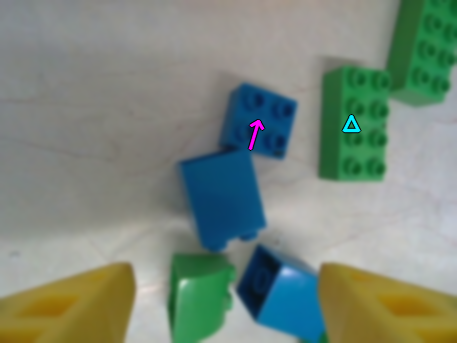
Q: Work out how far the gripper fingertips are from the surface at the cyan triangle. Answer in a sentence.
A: The straight-line distance between the gripper tips and the surface at the cyan triangle is 11 cm.
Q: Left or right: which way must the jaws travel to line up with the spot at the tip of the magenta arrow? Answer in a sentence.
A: Aligning the TCP with the spot at the tip of the magenta arrow requires a shift to the right.
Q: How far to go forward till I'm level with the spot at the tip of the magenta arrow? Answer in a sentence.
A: Along the tool axis, the spot at the tip of the magenta arrow sits beyond the tool tip by 7 cm.
